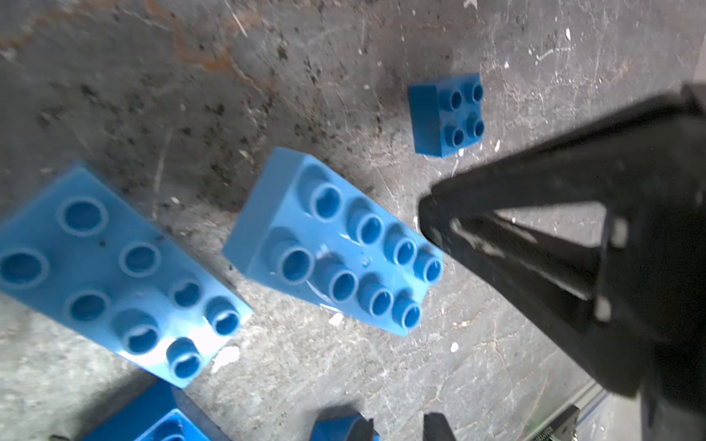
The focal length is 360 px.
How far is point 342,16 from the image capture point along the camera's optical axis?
147 millimetres

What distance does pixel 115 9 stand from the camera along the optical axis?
0.362 ft

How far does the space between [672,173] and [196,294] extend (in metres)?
0.13

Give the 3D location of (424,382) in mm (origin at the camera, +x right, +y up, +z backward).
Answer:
(50, -103, -234)

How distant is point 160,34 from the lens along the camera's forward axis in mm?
117

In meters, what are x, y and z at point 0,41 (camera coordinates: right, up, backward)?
(-0.084, 0.040, -0.100)

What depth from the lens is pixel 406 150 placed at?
0.592 feet

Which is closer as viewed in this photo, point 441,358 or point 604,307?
point 604,307

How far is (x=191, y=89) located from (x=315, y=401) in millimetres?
142

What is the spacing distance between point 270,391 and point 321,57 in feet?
0.45

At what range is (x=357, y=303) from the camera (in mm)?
109

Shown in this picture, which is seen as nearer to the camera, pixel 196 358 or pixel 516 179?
pixel 516 179

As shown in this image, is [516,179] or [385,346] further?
[385,346]

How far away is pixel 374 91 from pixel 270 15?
0.05m

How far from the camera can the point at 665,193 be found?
65 millimetres

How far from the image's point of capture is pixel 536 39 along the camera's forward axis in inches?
8.75

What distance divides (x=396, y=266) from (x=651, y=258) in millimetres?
67

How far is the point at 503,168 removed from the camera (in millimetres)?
95

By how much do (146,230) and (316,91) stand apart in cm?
7.7

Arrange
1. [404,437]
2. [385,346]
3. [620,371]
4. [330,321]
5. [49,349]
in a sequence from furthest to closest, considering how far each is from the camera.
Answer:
[404,437] → [385,346] → [330,321] → [49,349] → [620,371]

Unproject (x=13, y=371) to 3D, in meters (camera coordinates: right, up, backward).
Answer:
(-0.097, -0.041, -0.115)

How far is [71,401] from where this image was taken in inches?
4.90

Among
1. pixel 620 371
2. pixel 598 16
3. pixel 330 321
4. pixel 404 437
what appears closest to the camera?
pixel 620 371
